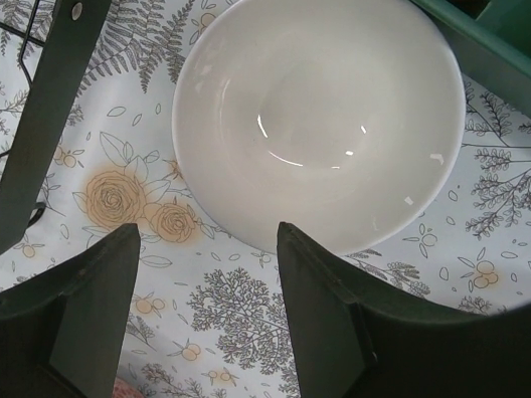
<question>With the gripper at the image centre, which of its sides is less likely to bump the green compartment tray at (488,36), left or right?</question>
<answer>left</answer>
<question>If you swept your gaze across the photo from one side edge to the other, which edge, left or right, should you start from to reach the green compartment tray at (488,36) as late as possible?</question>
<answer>left</answer>
